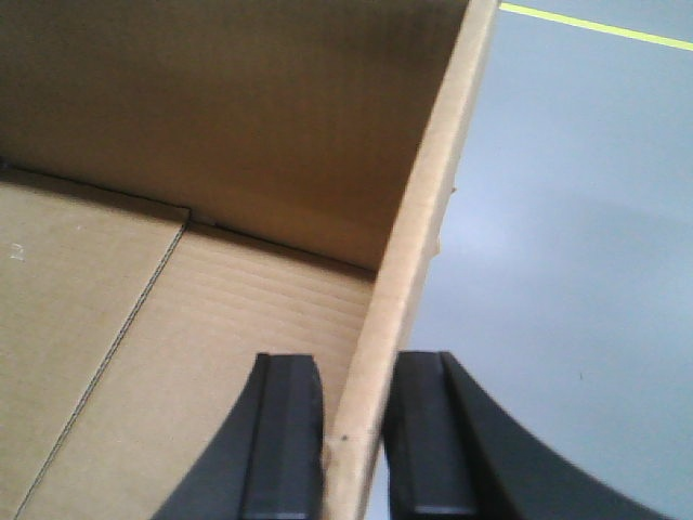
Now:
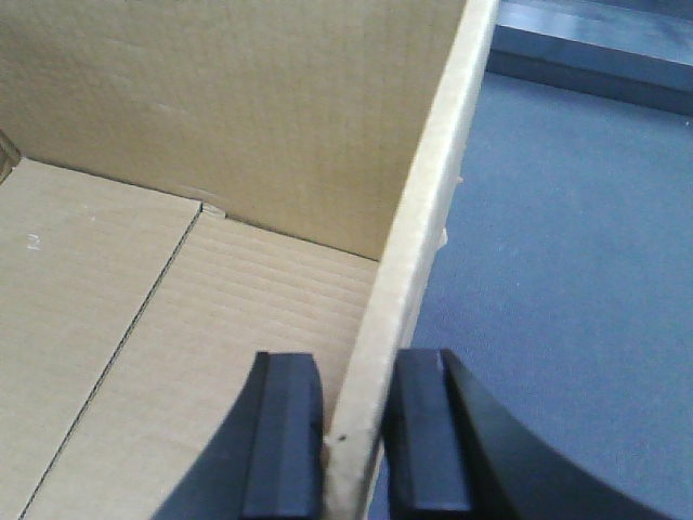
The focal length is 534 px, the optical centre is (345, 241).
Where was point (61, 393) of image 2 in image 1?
[69, 419]
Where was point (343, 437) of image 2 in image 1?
moved
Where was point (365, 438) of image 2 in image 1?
moved
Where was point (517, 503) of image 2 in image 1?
on the gripper
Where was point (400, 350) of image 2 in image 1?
on the gripper
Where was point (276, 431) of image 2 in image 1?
on the gripper
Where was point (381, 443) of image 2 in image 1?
on the gripper
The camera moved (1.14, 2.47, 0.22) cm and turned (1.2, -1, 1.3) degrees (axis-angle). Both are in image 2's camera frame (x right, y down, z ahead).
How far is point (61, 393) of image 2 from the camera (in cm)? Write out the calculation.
In image 1: (69, 419)
Lens distortion: small
With the camera's turn undone = (69, 419) rotated by (-1.2, 1, -1.3) degrees = (83, 436)
Disparity in y = 436 - 393 = 43 px
Pixels from centre = 436 - 241 = 195 px
Depth = (focal length * move down - pixels from centre * move ahead) / disparity = (534 * 2.47 - 195 * 0.22) / 43 = (1318.98 - 42.9) / 43 = 1276.08 / 43 = 29.7 cm
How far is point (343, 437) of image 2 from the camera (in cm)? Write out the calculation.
In image 1: it moved, so can't triangulate
Estimated depth ~ 8.7 cm
